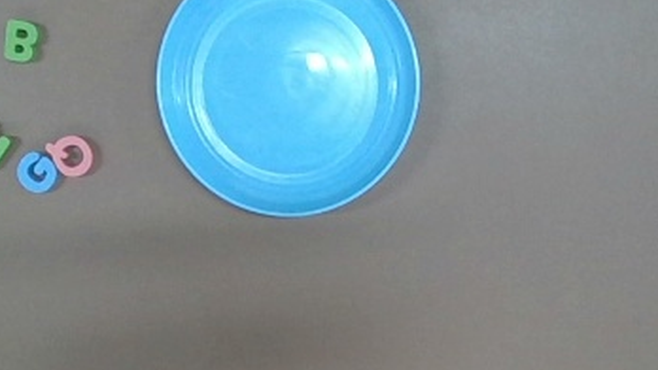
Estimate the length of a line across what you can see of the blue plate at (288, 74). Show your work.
Real size ≈ 19.6 cm
Edges: (157, 83), (418, 83)
Size in pixels = 418 - 157 = 261 px
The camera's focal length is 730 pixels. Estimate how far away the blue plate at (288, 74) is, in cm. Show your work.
Distance = focal length · real size / size in pixels = 730 · 19.6 / 261 = 54.8 cm
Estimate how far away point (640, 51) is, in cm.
55.5
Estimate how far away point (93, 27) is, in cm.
57.0
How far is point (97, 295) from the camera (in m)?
0.606
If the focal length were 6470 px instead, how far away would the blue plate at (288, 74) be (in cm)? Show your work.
Distance = focal length · real size / size in pixels = 6470 · 19.6 / 261 = 485.9 cm
